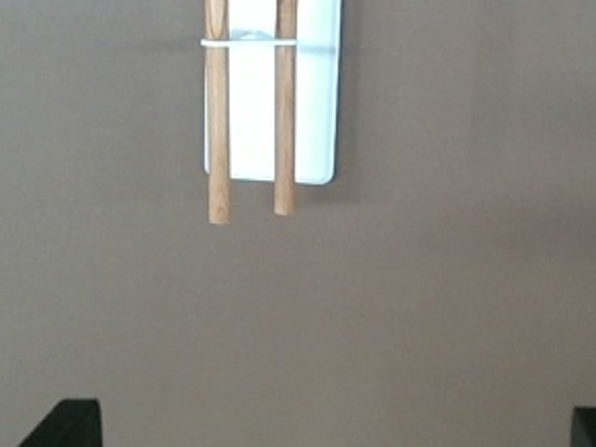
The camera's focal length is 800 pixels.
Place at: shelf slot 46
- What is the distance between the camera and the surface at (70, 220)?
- approximately 70.2 cm
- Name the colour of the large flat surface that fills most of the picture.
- The surface is a greyish brown.
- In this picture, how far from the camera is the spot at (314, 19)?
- approximately 61.5 cm
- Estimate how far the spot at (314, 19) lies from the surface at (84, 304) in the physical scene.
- approximately 32.0 cm
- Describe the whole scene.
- A plain greyish-brown surface fills most of the view. At the top, partly out of frame, is a flat white object with rounded corners, with two wooden rods and a thin white strip across it. Dark shapes, probably gripper fingers, show at the bottom left and bottom right corners.
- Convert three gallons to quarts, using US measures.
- Three US gallons equal 12 quarts.
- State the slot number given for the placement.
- Slot 46
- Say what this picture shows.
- It shows a flat white object with two wooden rods across it, partly cut off at the top of the view, on a plain brownish surface.
